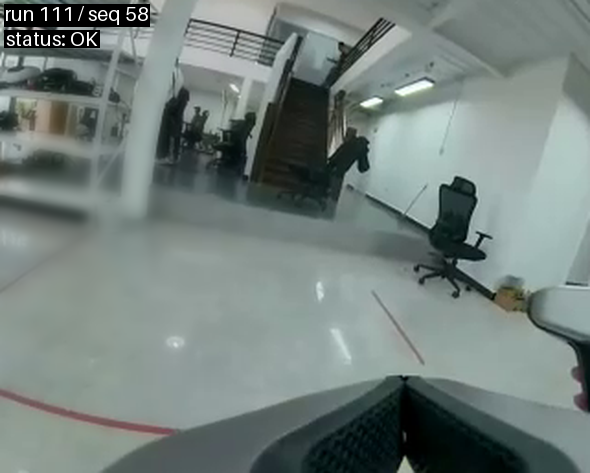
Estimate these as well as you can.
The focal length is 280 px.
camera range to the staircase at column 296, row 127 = 6.1m
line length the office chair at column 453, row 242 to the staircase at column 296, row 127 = 4.7m
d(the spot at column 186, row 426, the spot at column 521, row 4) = 3.5m
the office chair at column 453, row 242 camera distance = 2.4m
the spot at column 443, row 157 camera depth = 3.5m
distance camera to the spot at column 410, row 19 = 2.3m
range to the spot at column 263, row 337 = 1.4m
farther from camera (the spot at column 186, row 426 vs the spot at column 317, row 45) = The spot at column 317, row 45
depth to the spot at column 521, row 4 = 1.4m
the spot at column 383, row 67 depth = 3.8m
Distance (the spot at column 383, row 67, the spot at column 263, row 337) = 4.2m
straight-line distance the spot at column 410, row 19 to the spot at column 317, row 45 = 6.2m
